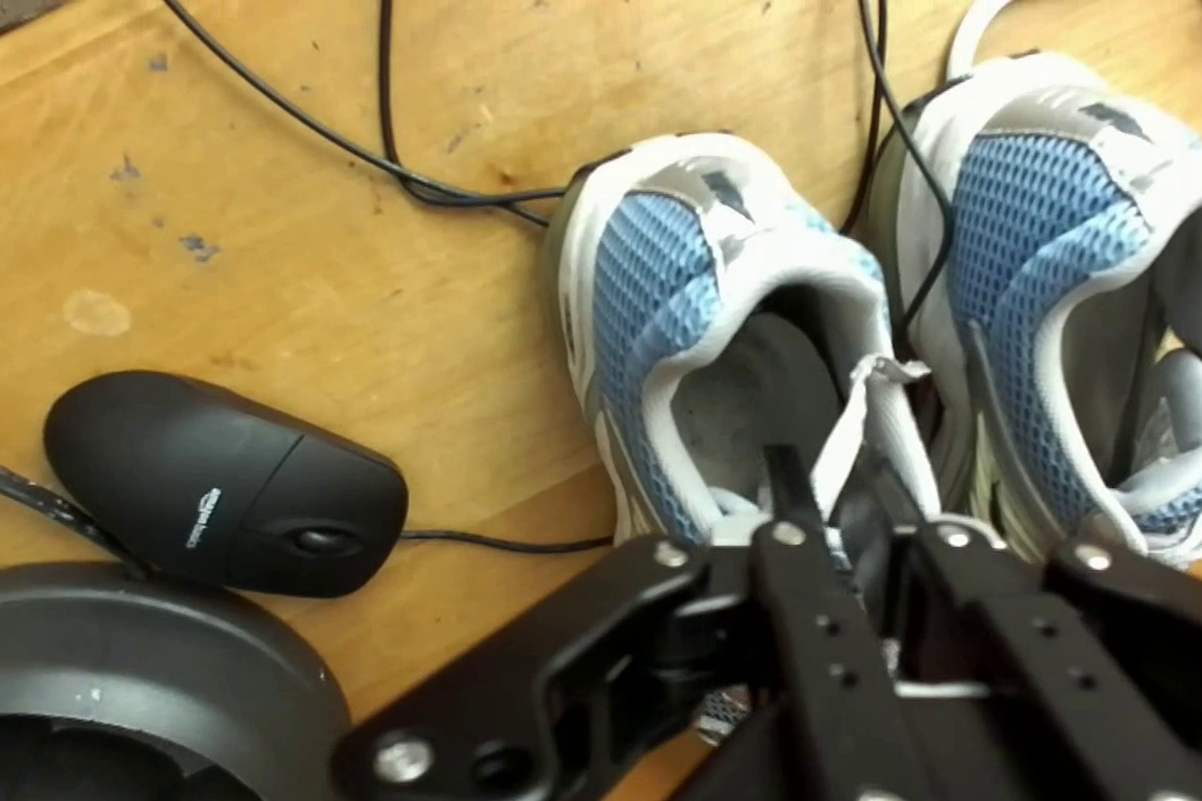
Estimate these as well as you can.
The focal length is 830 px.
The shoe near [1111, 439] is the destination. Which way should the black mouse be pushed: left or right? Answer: right
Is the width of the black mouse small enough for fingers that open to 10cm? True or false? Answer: true
